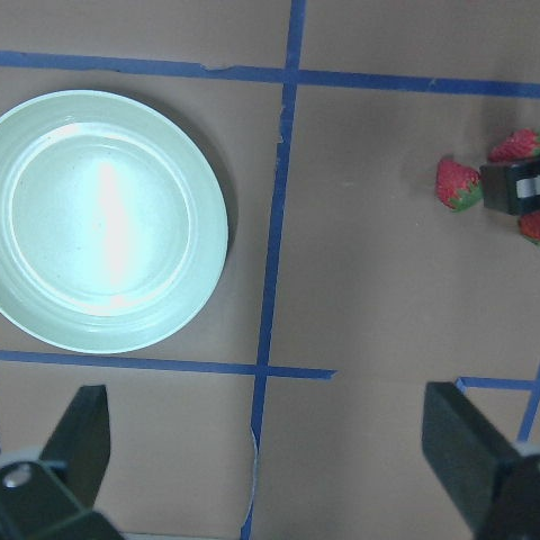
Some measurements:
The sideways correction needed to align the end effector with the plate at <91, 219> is 12.1 centimetres to the left.
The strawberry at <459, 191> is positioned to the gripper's right.
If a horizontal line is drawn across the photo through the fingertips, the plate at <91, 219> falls above it.
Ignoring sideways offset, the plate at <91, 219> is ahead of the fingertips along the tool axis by 25.1 centimetres.
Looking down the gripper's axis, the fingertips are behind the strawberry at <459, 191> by 22.5 centimetres.
